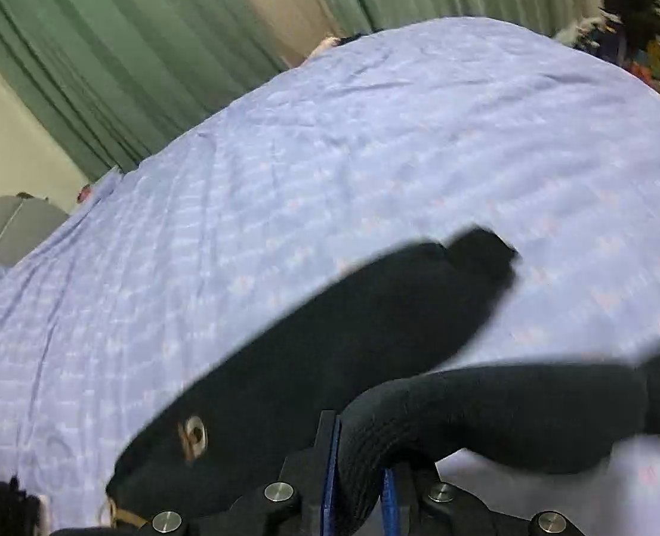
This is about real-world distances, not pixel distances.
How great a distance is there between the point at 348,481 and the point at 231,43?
2111 millimetres

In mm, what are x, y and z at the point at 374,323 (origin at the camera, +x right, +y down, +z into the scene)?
(37, 46, 302)

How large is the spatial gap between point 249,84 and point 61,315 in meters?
1.620

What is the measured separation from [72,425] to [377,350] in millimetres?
510

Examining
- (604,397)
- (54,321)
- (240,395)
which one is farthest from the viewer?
(54,321)

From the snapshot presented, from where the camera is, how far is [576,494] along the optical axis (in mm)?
171

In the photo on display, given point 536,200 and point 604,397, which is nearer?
point 604,397

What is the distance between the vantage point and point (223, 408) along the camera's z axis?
0.314 meters

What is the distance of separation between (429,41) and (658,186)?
2.606ft

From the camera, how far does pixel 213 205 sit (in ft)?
2.001

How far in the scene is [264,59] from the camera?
1777mm

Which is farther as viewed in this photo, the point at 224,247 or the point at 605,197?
the point at 224,247

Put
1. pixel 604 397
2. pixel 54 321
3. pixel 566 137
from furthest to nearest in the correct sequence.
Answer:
pixel 54 321
pixel 566 137
pixel 604 397

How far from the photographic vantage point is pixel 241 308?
416 mm

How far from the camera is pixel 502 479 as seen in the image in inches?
7.95

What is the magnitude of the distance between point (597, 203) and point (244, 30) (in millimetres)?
1916

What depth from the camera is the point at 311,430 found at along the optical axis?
0.267 meters

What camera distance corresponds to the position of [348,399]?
0.890 ft

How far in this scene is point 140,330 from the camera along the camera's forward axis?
48.7cm

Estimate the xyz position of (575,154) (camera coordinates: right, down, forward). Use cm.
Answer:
(30.0, -15.6, 37.4)

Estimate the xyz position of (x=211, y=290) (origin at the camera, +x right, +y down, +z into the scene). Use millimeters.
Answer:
(-153, 25, 461)

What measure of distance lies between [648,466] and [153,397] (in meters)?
0.502
